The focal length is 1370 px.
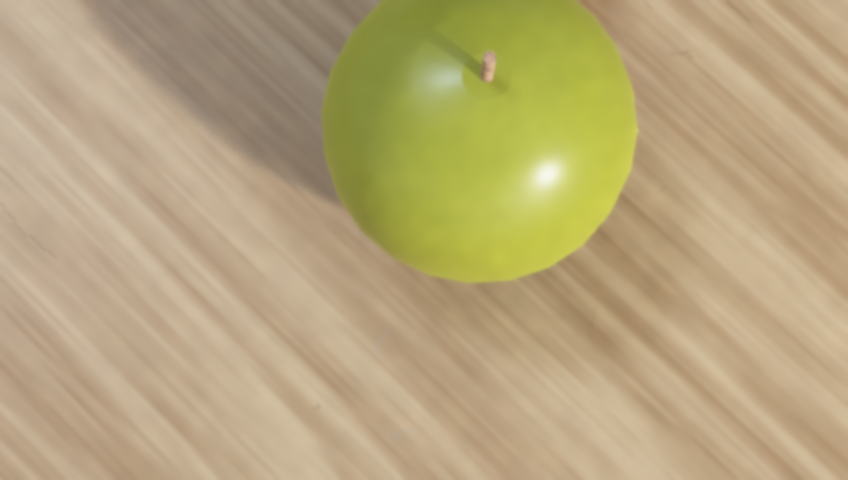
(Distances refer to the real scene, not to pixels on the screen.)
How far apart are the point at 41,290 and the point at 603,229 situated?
133mm

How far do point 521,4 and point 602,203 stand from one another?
44mm

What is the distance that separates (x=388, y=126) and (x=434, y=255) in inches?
1.15

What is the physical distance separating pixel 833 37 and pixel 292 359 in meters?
0.15

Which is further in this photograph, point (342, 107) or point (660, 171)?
point (660, 171)

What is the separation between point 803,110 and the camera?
0.33 metres

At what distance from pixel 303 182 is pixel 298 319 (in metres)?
0.03

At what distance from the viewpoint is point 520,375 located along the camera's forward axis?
1.044 feet

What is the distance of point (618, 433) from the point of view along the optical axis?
315mm

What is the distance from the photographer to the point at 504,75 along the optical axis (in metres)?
0.27

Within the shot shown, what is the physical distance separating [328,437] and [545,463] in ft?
0.16

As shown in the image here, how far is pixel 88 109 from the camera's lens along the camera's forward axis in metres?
0.33

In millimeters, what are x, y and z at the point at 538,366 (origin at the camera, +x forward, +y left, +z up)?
(319, -27, -29)

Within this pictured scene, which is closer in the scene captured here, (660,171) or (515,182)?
(515,182)

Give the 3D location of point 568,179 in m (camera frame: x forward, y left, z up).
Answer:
(0.273, -0.029, 0.012)

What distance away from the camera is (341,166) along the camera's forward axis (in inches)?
11.18

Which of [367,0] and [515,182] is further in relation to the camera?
[367,0]

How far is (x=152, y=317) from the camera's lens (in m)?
0.32

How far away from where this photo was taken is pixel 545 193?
0.27 metres

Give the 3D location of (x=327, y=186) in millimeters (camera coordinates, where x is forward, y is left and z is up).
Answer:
(328, 23, 13)

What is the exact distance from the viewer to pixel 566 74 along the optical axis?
27.2 cm
